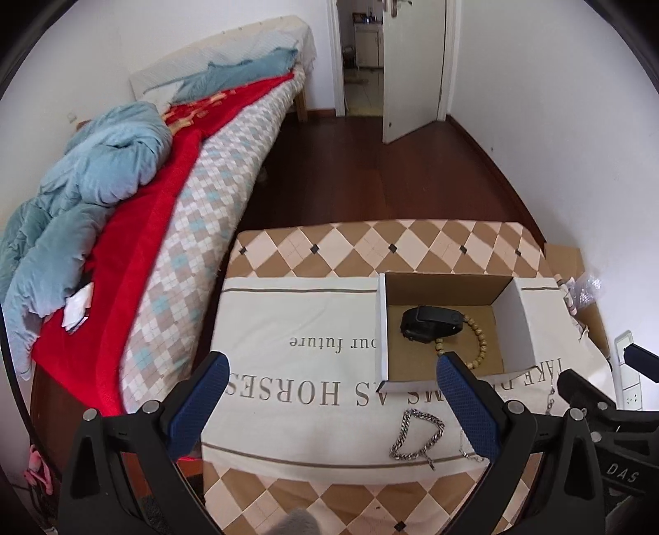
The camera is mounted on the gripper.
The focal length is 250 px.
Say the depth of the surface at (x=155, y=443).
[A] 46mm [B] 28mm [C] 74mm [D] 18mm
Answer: [A] 46mm
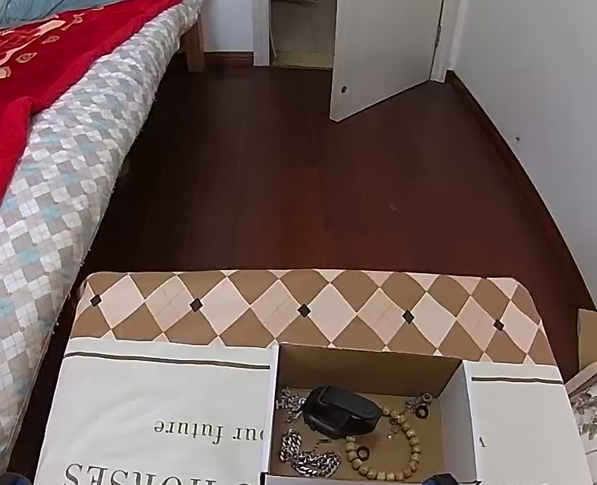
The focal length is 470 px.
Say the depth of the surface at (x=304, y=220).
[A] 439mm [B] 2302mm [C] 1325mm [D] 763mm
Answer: [C] 1325mm
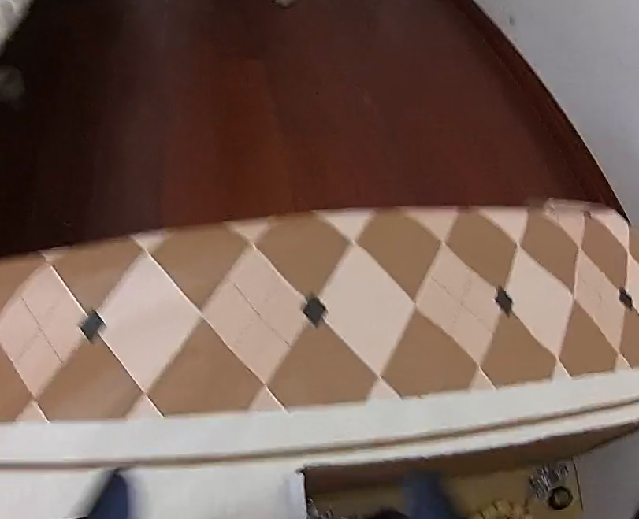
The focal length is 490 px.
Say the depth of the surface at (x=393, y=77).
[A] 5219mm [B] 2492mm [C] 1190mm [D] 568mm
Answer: [C] 1190mm
